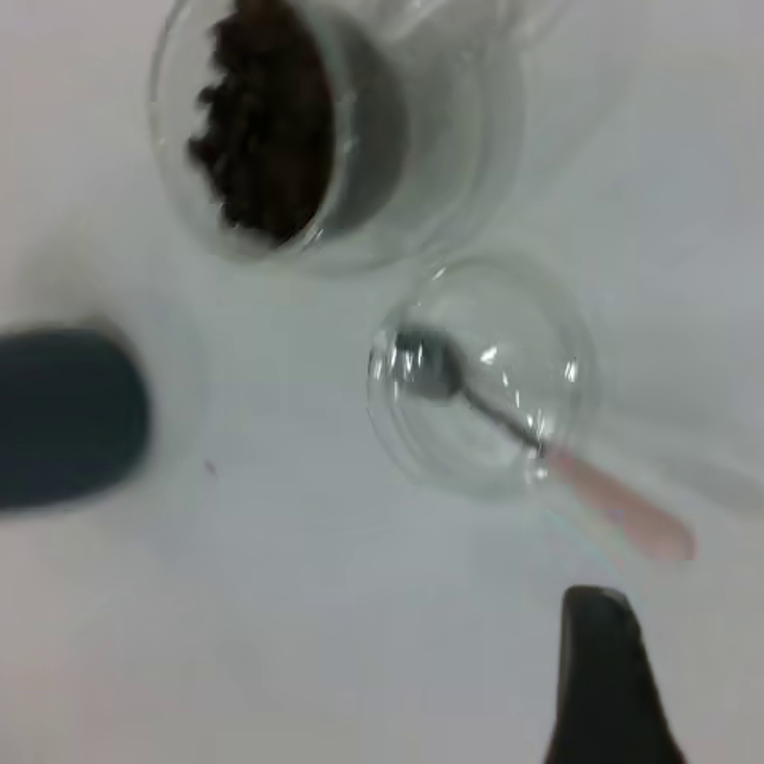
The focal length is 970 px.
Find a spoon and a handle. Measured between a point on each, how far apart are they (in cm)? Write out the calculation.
Spoon: at (428, 362), depth ≈ 35.9 cm
Handle: at (651, 529), depth ≈ 31.7 cm
Offset across the image ≈ 9.1 cm
Depth offset = 35.9 - 31.7 = 4.2 cm
Straight-line distance = √(offset across the image² + depth offset²) = √(9.1² + 4.2²) = 10.0 cm
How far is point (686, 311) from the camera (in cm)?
29.3
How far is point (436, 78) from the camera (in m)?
0.33
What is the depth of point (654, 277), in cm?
29.7
